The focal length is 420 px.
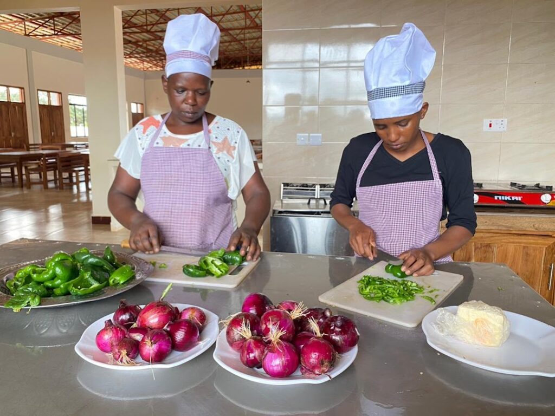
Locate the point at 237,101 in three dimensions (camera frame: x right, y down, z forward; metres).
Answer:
(-1.66, -4.38, 17.25)

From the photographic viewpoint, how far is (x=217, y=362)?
0.87 meters

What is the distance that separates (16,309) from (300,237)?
2.24 metres

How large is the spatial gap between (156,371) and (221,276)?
0.59 meters

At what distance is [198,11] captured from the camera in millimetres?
10750

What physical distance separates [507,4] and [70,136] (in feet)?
52.0

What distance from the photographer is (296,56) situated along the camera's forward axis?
3.62m

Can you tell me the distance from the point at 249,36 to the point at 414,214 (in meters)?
15.2

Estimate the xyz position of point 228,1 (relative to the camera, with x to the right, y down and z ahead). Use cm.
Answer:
(-64, -271, 550)

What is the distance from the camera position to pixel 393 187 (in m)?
1.89

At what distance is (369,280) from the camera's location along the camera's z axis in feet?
4.57

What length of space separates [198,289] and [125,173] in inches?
33.2

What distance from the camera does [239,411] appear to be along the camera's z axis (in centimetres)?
76

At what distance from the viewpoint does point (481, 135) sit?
3.54 metres

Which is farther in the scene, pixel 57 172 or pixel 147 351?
pixel 57 172

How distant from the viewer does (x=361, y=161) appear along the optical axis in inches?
77.6

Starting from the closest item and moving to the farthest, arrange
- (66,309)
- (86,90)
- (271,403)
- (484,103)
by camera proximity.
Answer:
(271,403) → (66,309) → (484,103) → (86,90)

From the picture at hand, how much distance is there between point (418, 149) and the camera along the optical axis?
73.6 inches

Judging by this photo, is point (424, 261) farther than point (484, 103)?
No

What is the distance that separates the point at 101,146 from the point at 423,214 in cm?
537

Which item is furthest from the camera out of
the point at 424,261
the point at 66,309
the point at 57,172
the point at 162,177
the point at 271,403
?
the point at 57,172

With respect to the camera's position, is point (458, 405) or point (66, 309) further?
point (66, 309)

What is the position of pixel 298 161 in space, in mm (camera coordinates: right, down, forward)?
(192, -415, 3756)
